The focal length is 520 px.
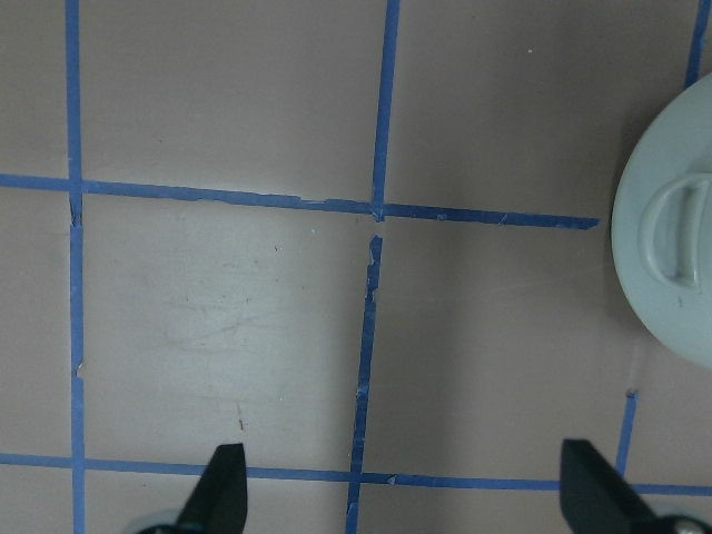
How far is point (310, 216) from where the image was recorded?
41.5cm

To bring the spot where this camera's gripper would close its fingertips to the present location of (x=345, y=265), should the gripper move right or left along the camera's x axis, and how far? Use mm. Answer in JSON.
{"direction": "left", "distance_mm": 24}

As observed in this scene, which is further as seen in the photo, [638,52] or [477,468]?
[477,468]

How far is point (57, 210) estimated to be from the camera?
1.333 feet

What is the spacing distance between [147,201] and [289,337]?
157 millimetres

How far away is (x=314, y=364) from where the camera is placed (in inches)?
17.21

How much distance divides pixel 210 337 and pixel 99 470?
15.6 centimetres

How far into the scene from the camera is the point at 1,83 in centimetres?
38.8

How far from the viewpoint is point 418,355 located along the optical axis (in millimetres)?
440

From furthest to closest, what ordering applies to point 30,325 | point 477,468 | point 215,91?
1. point 477,468
2. point 30,325
3. point 215,91

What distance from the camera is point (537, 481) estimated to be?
0.465 m

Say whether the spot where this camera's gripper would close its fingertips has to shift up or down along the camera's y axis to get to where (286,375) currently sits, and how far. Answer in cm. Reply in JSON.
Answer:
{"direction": "down", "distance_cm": 3.3}

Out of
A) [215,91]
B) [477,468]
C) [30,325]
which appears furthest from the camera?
[477,468]

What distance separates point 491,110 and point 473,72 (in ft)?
0.105

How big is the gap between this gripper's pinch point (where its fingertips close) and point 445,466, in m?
0.328

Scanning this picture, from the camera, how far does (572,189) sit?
0.420m

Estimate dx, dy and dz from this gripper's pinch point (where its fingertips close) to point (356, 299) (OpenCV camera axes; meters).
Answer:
(-0.014, -0.032, 0.269)

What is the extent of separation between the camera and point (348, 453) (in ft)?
1.485

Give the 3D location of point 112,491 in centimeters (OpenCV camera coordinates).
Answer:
(-21.5, 19.4, 45.0)

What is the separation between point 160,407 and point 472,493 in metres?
0.284

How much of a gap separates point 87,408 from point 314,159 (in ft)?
0.931

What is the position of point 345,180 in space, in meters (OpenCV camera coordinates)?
(-0.011, -0.070, 0.411)

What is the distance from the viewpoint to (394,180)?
413 mm

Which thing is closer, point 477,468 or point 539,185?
point 539,185

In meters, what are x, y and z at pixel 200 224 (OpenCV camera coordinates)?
(-0.126, -0.036, 0.413)

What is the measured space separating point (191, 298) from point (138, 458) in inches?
5.97

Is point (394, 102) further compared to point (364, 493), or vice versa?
point (364, 493)
